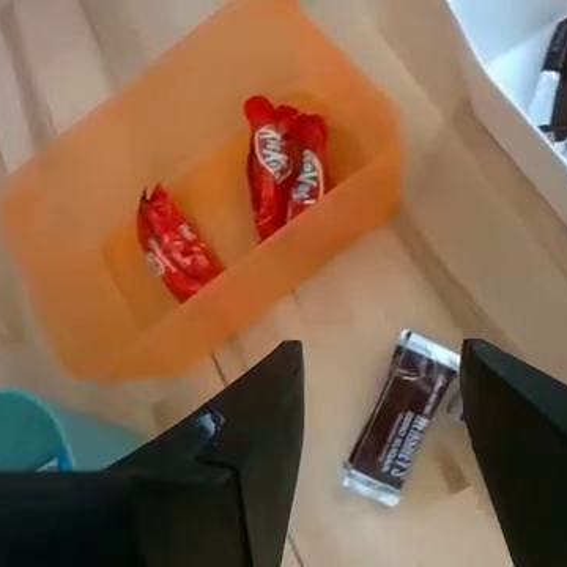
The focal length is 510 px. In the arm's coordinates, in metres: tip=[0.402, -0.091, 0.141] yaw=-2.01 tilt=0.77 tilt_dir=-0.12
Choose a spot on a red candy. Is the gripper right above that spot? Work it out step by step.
Red candy: pixel (274, 155)
Spot straight below the gripper: (460, 422)
Gap right in the picture ≈ -0.083 m
Gap up in the picture ≈ 0.134 m
Picture right, in the arm's axes = (cos(yaw), sin(yaw)) = (cos(-2.01), sin(-2.01)) = (-0.425, -0.905)
Picture up, in the arm's axes = (-sin(yaw), cos(yaw)) = (0.905, -0.425)
Move = gap right × picture right + gap up × picture up = -0.083 × (-0.425, -0.905) + 0.134 × (0.905, -0.425) = (0.157, 0.018) m
New position = tip + move = (0.402, -0.091) + (0.157, 0.018) = (0.559, -0.073) m
Length of the move = √(0.157² + 0.018²) = 0.158 m
Lined up (within 0.02 m)? 0.158 ≥ 0.02, so no
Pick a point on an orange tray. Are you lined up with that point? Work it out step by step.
Orange tray: pixel (166, 134)
Spot straight below the gripper: (460, 422)
Gap right in the picture ≈ -0.147 m
Gap up in the picture ≈ 0.155 m
Picture right, in the arm's axes = (cos(yaw), sin(yaw)) = (cos(-2.01), sin(-2.01)) = (-0.425, -0.905)
Picture up, in the arm's axes = (-sin(yaw), cos(yaw)) = (0.905, -0.425)
Move = gap right × picture right + gap up × picture up = -0.147 × (-0.425, -0.905) + 0.155 × (0.905, -0.425) = (0.203, 0.067) m
New position = tip + move = (0.402, -0.091) + (0.203, 0.067) = (0.605, -0.024) m
Length of the move = √(0.203² + 0.067²) = 0.214 m
Lined up (within 0.02 m)? 0.214 ≥ 0.02, so no
